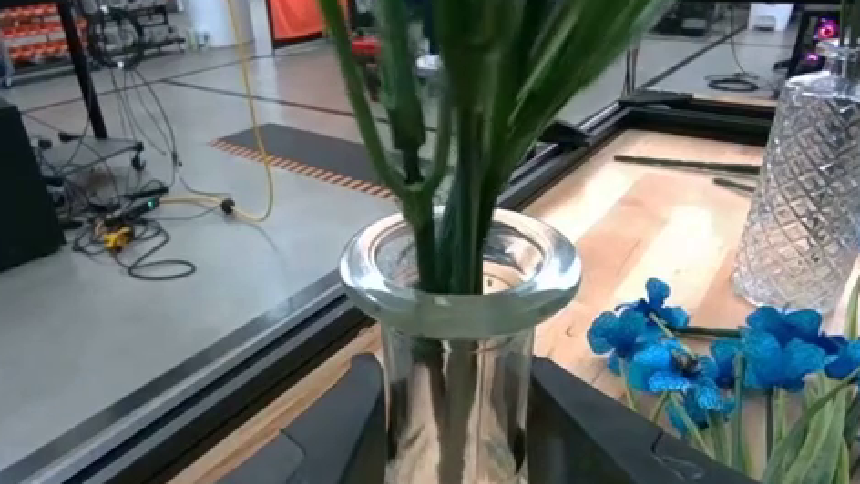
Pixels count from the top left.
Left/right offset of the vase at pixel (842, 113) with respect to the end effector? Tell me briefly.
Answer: 7.4 inches right or so.
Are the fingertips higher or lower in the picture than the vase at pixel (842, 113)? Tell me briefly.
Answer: The fingertips are lower in the picture.
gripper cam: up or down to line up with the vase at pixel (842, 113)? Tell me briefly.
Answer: In the picture, up.
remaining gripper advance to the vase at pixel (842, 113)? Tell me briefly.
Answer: Close to 6.9 inches.
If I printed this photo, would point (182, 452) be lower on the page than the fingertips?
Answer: Yes.
